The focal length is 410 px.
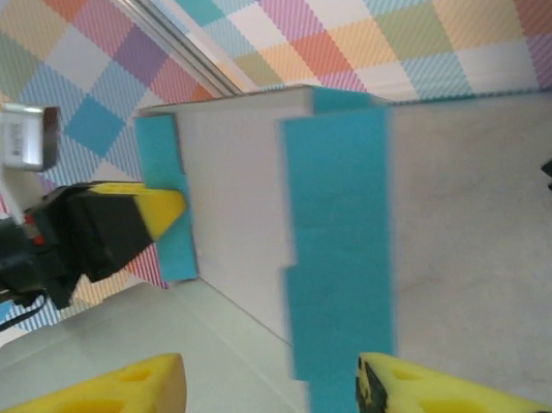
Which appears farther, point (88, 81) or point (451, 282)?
point (88, 81)

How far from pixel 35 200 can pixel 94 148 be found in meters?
0.554

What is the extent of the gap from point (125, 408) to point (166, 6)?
851mm

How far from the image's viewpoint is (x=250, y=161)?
20.9 cm

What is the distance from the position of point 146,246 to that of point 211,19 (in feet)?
1.989

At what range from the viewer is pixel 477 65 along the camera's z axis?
58.2 centimetres

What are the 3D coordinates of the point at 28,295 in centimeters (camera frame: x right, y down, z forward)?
(-17.2, 6.2, 27.3)

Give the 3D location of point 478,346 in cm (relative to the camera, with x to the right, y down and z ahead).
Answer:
(21.9, 15.2, 43.8)

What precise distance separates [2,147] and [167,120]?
103mm

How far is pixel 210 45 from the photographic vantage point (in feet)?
2.761

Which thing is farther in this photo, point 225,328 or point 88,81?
point 88,81

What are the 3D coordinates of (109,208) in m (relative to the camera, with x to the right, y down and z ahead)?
(-0.114, 0.001, 0.272)

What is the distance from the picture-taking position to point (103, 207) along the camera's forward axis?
272 mm

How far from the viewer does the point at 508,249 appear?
1.547 feet

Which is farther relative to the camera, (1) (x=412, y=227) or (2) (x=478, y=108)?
(2) (x=478, y=108)

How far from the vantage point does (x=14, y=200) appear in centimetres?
25.4

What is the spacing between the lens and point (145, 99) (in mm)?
835

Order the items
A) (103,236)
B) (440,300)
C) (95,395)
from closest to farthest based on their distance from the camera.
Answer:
(95,395) < (103,236) < (440,300)

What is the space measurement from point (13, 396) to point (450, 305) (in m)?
0.440

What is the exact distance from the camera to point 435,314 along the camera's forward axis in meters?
0.485

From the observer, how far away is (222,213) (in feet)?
0.840

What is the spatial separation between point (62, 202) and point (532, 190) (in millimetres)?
500

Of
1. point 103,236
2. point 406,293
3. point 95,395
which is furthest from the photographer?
point 406,293
